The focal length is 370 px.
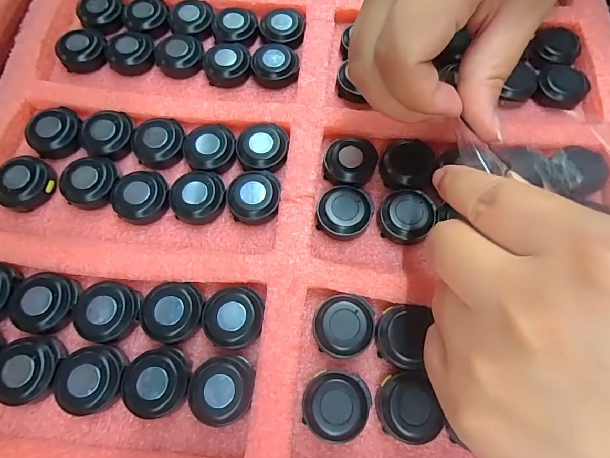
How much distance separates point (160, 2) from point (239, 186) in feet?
0.50

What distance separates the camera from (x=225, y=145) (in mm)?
215

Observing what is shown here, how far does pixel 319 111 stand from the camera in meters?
0.22

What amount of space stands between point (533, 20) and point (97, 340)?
0.23 m

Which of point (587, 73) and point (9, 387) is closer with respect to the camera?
point (9, 387)

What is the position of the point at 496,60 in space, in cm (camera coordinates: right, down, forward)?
(7.8, -6.9, 15.1)

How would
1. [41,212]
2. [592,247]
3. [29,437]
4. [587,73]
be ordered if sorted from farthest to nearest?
1. [587,73]
2. [41,212]
3. [29,437]
4. [592,247]

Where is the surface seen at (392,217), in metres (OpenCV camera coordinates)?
(0.047, -0.006, 0.200)

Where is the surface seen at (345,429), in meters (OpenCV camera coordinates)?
(0.018, 0.088, 0.162)

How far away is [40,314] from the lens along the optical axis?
177 millimetres

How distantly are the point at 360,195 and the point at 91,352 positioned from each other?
155mm

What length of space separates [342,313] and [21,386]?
0.15 meters

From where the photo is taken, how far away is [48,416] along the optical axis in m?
0.17

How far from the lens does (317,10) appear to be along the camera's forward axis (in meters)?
0.25

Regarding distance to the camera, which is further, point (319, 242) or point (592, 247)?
point (319, 242)

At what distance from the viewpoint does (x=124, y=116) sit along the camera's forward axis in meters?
0.22

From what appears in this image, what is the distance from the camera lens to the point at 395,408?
0.543 ft

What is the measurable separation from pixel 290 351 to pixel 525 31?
0.17 meters

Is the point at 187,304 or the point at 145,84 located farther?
the point at 145,84

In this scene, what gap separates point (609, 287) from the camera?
0.290 ft

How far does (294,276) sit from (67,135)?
6.11 inches

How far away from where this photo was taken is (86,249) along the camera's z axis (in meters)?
0.19

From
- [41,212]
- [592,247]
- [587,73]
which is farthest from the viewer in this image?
[587,73]
